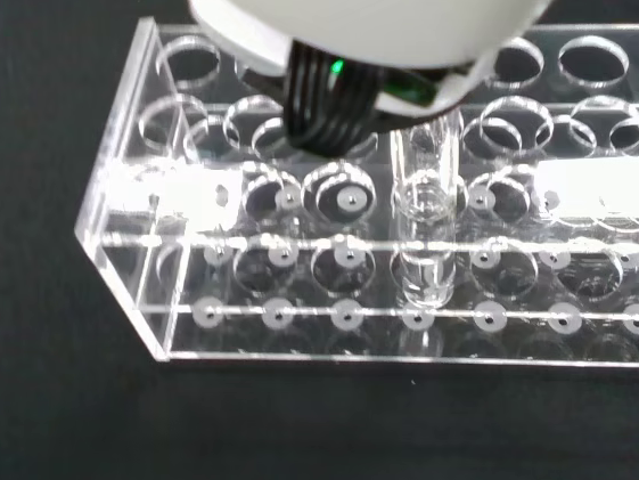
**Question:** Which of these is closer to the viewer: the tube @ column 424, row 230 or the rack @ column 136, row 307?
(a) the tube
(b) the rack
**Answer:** (a)

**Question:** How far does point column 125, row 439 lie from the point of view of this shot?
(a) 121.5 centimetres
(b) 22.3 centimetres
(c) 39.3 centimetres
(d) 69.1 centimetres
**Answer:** (b)

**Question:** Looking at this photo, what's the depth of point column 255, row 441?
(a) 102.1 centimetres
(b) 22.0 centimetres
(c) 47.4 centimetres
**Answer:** (b)

